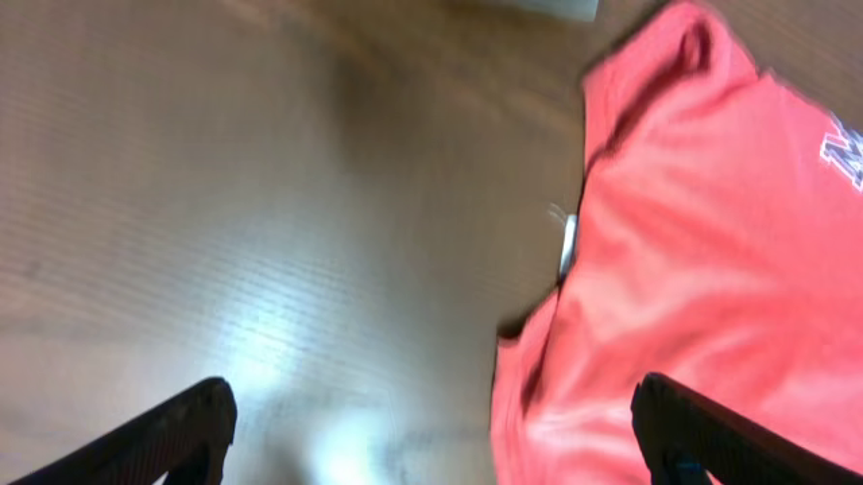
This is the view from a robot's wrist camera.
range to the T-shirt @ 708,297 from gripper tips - 27.2 centimetres
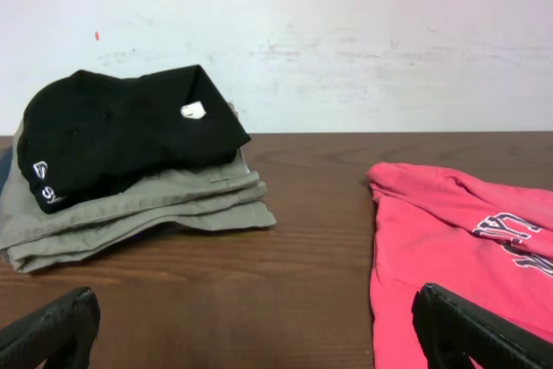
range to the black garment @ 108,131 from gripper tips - 29.7 centimetres
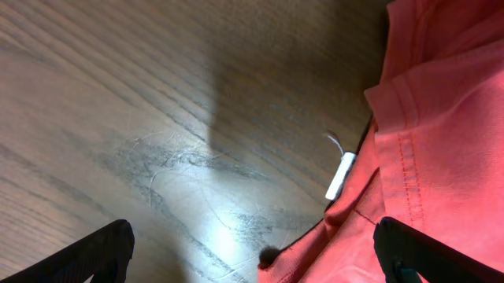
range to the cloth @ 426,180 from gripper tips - 11.2 centimetres
